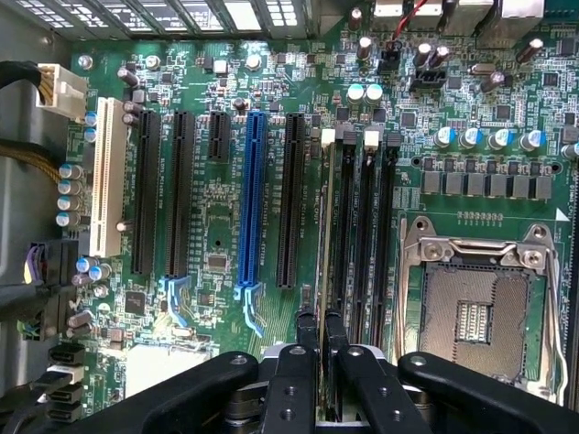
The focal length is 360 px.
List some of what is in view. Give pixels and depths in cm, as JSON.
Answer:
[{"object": "open processor socket", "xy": [473, 308], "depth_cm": 18.0}, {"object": "ram", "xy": [325, 234], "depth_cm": 18.5}]

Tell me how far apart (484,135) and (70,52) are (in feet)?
0.777

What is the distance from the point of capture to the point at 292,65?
0.195m

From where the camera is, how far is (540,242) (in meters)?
0.176

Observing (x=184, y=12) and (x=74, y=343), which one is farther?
(x=74, y=343)

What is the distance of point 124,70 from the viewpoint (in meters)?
0.195

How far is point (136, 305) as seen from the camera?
206 millimetres

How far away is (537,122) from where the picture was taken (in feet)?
0.584

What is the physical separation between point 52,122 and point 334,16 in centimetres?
17.0

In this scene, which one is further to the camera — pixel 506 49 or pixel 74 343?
pixel 74 343

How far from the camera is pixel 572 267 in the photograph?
17.4 cm

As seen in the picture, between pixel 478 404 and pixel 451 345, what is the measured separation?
0.342ft

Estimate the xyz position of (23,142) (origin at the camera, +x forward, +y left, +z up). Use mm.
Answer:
(185, 138, 39)

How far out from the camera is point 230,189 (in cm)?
19.9

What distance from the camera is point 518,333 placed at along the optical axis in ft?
0.579

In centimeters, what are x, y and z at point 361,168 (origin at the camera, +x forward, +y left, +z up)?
(18.6, -3.7, 2.5)

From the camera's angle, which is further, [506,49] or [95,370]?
[95,370]

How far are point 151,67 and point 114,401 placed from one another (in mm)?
195
